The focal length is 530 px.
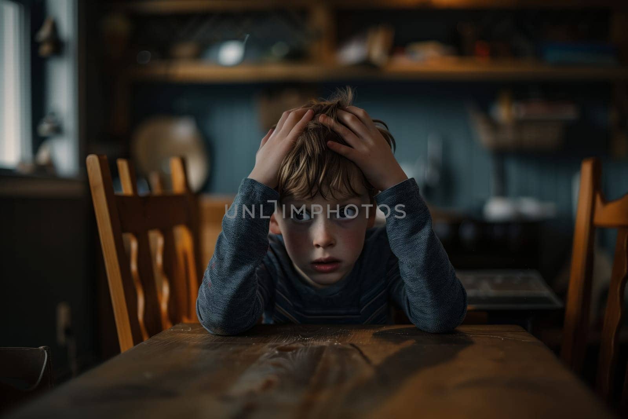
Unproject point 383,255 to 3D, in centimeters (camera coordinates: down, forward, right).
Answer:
(9, 99, 13)

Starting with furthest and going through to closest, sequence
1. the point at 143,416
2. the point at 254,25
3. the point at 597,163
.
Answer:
the point at 254,25, the point at 597,163, the point at 143,416

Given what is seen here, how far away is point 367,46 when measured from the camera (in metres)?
2.86

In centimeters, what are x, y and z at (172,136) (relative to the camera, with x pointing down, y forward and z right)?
(-44, 315, -84)

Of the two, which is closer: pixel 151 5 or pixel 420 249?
pixel 420 249

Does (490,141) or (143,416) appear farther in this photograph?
(490,141)

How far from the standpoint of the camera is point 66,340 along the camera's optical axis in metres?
2.40

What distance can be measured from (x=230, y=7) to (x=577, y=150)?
7.00ft

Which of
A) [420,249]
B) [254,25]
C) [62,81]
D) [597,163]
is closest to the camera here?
[420,249]

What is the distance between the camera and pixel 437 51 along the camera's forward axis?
2842 mm

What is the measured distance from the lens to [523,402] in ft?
1.50

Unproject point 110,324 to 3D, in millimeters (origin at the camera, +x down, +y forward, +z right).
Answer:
(579, 2682, -1026)

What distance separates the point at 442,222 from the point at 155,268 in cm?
141

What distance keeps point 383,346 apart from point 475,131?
8.71 ft

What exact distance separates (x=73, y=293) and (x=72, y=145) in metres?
0.72

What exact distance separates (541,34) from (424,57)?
2.39ft

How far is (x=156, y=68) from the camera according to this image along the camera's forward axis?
2.94 metres

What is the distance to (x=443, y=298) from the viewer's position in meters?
0.76

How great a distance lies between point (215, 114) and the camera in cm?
319

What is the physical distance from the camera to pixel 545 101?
9.46ft

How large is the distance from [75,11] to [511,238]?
241cm

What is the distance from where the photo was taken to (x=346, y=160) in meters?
0.85

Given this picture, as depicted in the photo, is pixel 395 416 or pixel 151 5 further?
pixel 151 5
